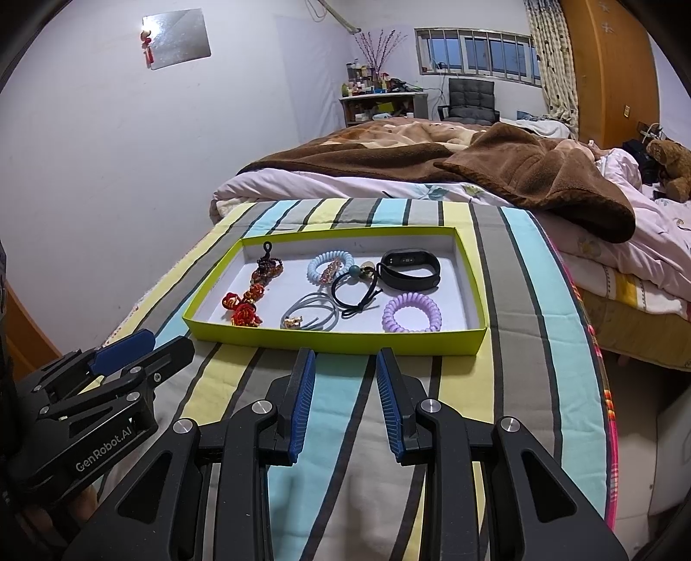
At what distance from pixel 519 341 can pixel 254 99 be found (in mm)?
1839

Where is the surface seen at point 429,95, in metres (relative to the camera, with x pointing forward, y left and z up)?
(1.968, -0.835, 1.883)

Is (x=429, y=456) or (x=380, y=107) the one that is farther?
(x=380, y=107)

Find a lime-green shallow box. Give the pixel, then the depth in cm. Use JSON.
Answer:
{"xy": [337, 341], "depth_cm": 20.5}

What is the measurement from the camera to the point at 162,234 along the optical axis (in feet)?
3.662

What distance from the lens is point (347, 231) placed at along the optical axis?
31.0 cm

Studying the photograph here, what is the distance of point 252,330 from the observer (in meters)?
0.213

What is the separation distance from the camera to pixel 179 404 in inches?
7.70

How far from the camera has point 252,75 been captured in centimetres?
121.9

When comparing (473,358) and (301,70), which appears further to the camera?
(301,70)

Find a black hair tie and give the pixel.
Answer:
(356, 291)

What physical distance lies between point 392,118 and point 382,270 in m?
1.663

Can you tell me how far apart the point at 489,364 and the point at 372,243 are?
0.190 m

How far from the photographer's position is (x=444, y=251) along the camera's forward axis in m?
0.295

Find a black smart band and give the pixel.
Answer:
(410, 268)

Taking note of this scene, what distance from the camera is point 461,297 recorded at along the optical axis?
242 mm

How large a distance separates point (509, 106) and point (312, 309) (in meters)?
2.659

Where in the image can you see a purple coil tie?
(413,313)

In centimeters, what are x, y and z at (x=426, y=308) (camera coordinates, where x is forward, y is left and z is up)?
(23.4, -7.5, -1.7)

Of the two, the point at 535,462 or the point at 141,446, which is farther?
the point at 141,446

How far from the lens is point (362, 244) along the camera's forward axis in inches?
12.40
